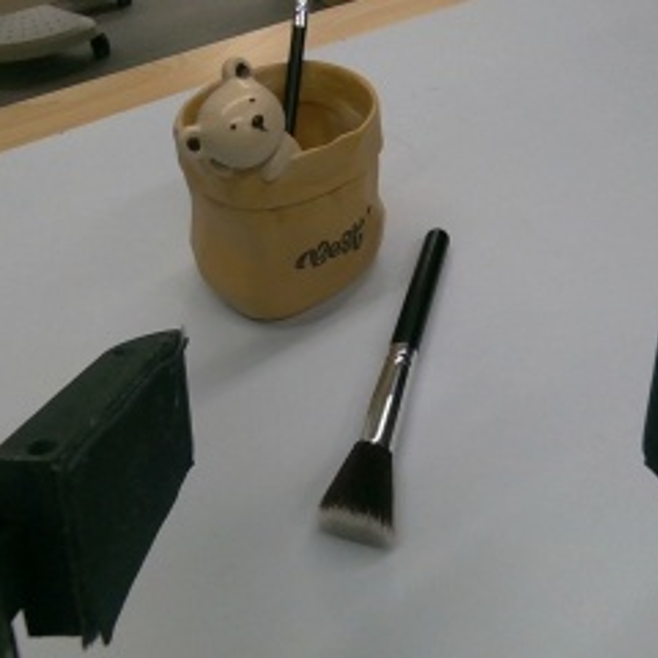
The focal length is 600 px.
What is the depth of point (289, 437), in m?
0.22
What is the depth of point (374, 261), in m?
0.28
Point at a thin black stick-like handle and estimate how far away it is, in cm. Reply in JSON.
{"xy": [418, 297], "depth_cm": 25.0}
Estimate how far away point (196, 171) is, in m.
0.21
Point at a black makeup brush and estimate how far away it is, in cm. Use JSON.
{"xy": [357, 497], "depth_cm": 18.9}
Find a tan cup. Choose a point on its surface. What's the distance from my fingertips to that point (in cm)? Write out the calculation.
Where the fingertips would meet: pixel (408, 367), depth ≈ 11.4 cm
Tan cup: pixel (286, 234), depth ≈ 22.1 cm
Forward = object depth − fingertip depth = 22.1 − 11.4 = 10.7 cm
Right of the fingertips ≈ -3.6 cm
Down from the fingertips ≈ -4.2 cm
Distance = √(forward² + right² + down²) = √(10.7² + (-3.6)² + (-4.2)²) = 12.0 cm
